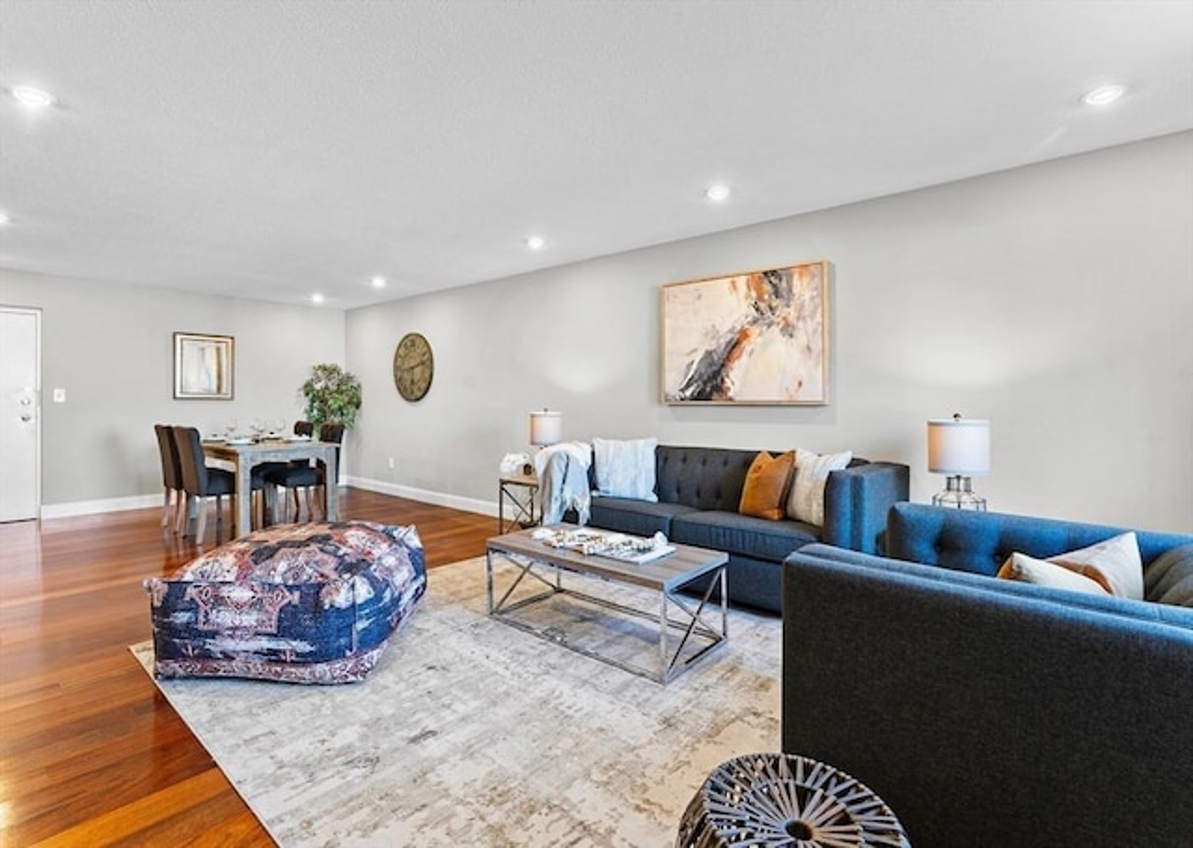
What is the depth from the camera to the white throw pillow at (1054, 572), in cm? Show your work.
Opposite edges: (999, 568), (1108, 591)
True span parallel to the image plane ≈ 26.7 cm
Span in the image = √((1108 - 999)² + (591 - 568)²) = 111 px
Focal length ≈ 590 px
Depth = focal length × true span / span in the image = 590 × 26.7 / 111 = 141.9 cm
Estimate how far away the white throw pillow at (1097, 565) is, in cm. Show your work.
Opposite edges: (1046, 561), (1141, 561)
True span parallel to the image plane ≈ 24.9 cm
Span in the image = 1141 - 1046 = 95 px
Depth = focal length × true span / span in the image = 590 × 24.9 / 95 = 154.6 cm
